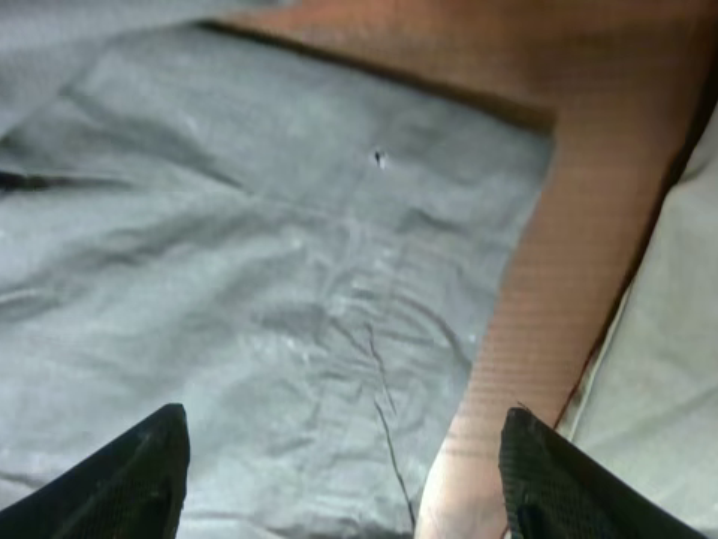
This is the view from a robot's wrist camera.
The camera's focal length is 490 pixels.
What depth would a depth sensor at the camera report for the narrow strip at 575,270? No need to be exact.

18 cm

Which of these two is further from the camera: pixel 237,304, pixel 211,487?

pixel 211,487

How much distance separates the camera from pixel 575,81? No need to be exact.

16 cm

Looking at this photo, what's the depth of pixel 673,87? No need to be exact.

16 cm

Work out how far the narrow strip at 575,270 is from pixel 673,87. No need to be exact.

7 cm

